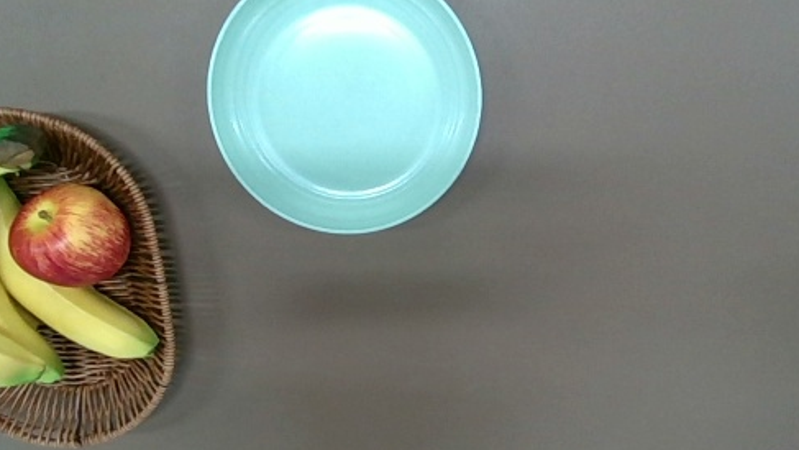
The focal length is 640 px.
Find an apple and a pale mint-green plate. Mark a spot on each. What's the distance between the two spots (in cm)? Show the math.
Apple: pixel (69, 234), depth ≈ 44.1 cm
Pale mint-green plate: pixel (343, 76), depth ≈ 47.5 cm
Difference in the image plane ≈ 22.2 cm
Depth difference = 47.5 − 44.1 = 3.4 cm
Straight-line distance = √(difference in the image plane² + depth difference²) = √(22.2² + 3.4²) = 22.5 cm
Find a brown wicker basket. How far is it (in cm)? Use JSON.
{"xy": [102, 396], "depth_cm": 54.5}
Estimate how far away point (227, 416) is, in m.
0.563
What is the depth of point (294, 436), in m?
0.569
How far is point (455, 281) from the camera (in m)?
0.526
